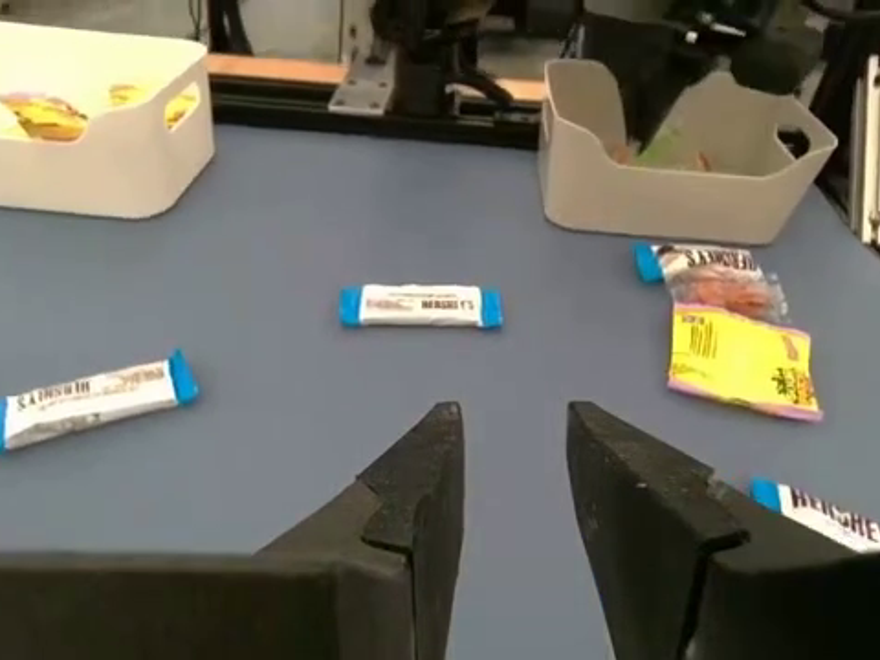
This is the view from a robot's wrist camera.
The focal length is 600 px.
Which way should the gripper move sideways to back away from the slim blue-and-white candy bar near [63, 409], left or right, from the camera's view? Right.
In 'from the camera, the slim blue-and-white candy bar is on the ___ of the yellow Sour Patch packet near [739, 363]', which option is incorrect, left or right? Right.
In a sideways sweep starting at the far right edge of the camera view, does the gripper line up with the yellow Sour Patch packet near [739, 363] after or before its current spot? Before.
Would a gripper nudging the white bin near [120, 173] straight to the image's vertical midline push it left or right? Right.
